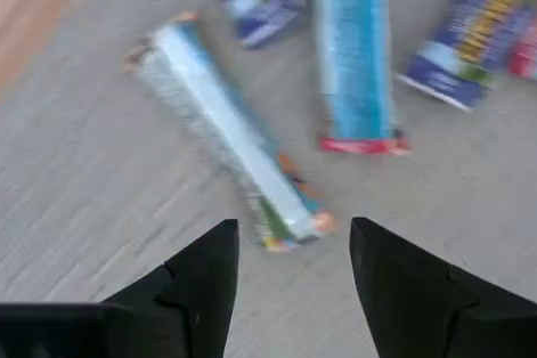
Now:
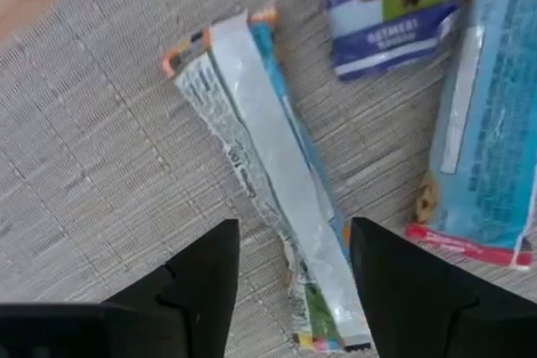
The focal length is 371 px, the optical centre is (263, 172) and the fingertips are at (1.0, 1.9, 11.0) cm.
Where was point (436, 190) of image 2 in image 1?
[329, 110]
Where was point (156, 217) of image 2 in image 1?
[144, 170]
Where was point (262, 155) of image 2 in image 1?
[207, 111]
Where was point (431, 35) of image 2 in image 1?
[295, 5]
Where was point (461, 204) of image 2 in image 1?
[346, 115]
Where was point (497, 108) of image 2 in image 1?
[350, 43]
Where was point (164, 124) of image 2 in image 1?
[137, 105]
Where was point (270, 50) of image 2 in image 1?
[197, 39]
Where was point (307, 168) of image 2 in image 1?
[242, 115]
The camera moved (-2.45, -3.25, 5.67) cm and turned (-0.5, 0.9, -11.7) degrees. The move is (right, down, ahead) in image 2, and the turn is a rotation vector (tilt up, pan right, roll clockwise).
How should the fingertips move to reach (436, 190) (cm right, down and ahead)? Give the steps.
Same point in image 1: (329, 110)
Lens distortion: small
Without the rotation = (329, 110) rotated by (0.5, -0.9, 11.7) degrees = (335, 121)
Shift in x = 335 - 436 = -101 px
Pixels from centre = 335 - 263 = 72 px
Depth = (focal length * move right - pixels from centre * move ahead) / shift = (371 * (-2.45) - 72 * 5.67) / (-101) = (-908.95 - 408.24) / (-101) = -1317.19 / (-101) = 13.0 cm
Right of the camera = (x - centre x) * depth / focal length = (436 - 263) * 13.0 / 371 = 6.1 cm
Down from the camera = (y - centre y) * depth / focal length = (190 - 172) * 13.0 / 371 = 0.6 cm
From the fingertips = (right, down, depth) - fingertips = (6.1, 0.6, 13.0) - (1.0, 1.9, 11.0) = (5.1, -1.3, 2.0) cm
Between the fingers? no
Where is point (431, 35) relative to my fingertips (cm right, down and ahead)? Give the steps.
Same point in image 1: (295, 5)
Lens distortion: small
Without the rotation = (295, 5) rotated by (0.5, -0.9, 11.7) degrees = (323, 11)
Shift in x = 323 - 431 = -108 px
Pixels from centre = 323 - 263 = 60 px
Depth = (focal length * move right - pixels from centre * move ahead) / shift = (371 * (-2.45) - 60 * 5.67) / (-108) = (-908.95 - 340.2) / (-108) = -1249.15 / (-108) = 11.6 cm
Right of the camera = (x - centre x) * depth / focal length = (431 - 263) * 11.6 / 371 = 5.3 cm
Down from the camera = (y - centre y) * depth / focal length = (35 - 172) * 11.6 / 371 = -4.3 cm
From the fingertips = (right, down, depth) - fingertips = (5.3, -4.3, 11.6) - (1.0, 1.9, 11.0) = (4.3, -6.2, 0.6) cm
Between the fingers? no
